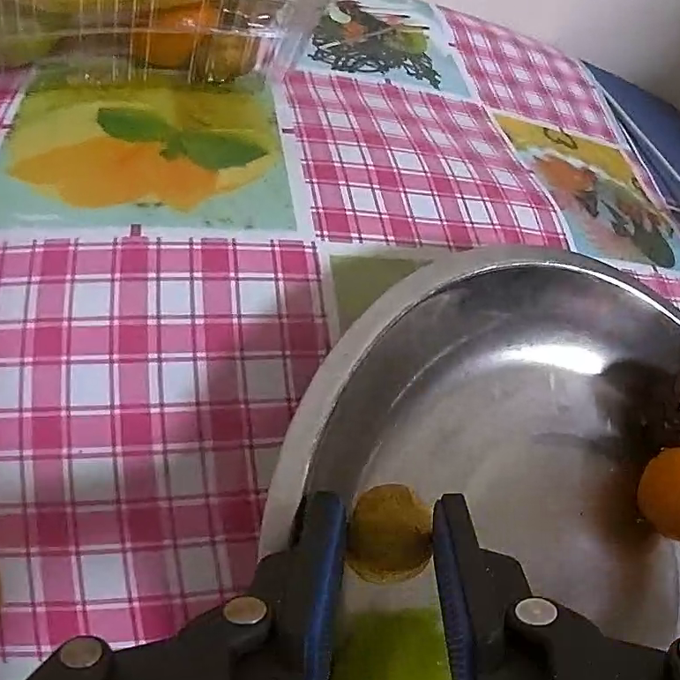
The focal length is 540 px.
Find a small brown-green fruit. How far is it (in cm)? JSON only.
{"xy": [389, 532], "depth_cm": 12.4}
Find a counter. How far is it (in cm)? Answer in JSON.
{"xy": [127, 327], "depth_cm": 14.8}
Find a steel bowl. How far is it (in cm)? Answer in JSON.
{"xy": [374, 354], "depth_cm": 14.5}
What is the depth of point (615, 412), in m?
0.213
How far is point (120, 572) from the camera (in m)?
0.123
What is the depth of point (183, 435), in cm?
14.4
